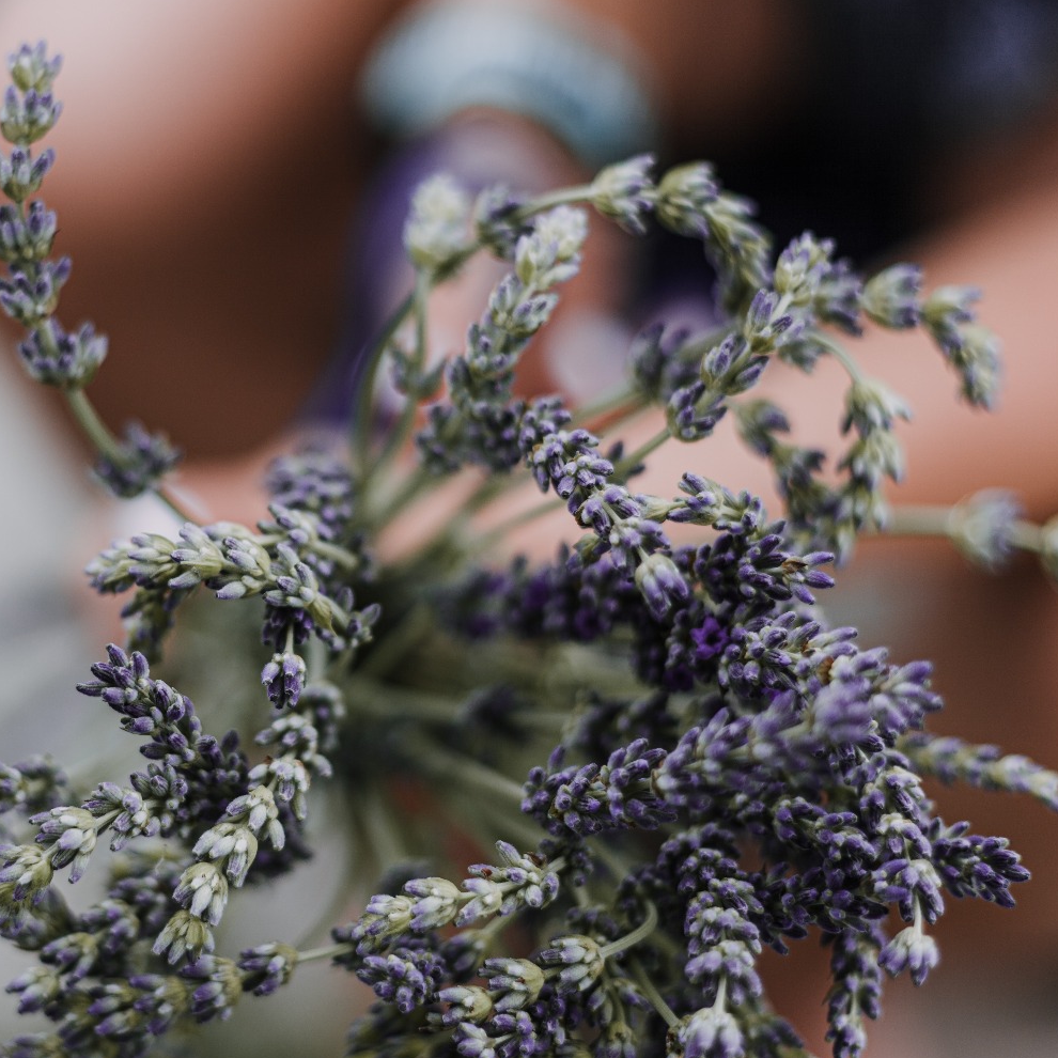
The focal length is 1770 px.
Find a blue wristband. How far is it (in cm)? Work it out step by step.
Pixel: (509, 72)
Edge pixels: (374, 49), (647, 95)
Apparent span = sqrt((647 - 374)^2 + (95 - 49)^2) = 277 px
Real span ≈ 6.0 cm
Distance = focal length * real span / apparent span = 1770 * 6.0 / 277 = 38.3 cm
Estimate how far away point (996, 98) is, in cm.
38.8
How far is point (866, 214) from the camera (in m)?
0.436
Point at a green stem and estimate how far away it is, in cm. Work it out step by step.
Pixel: (410, 394)
Edge pixels: (368, 487), (430, 283)
Apparent span = sqrt((430 - 368)^2 + (487 - 283)^2) = 213 px
Real span ≈ 2.8 cm
Distance = focal length * real span / apparent span = 1770 * 2.8 / 213 = 23.3 cm
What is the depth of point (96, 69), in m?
0.389
